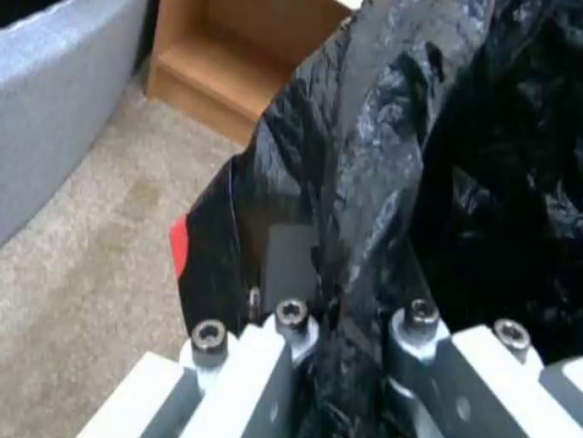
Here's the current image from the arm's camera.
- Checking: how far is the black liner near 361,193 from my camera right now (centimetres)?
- I'd estimate 10.6 cm.
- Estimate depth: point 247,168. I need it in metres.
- Its depth is about 0.148 m.
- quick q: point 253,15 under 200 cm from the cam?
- Yes
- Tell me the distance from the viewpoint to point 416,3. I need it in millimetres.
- Maybe 129 mm.
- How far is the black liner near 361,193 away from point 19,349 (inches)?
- My estimate is 17.8 in.
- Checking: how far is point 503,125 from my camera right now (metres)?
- Estimated at 0.190 m.
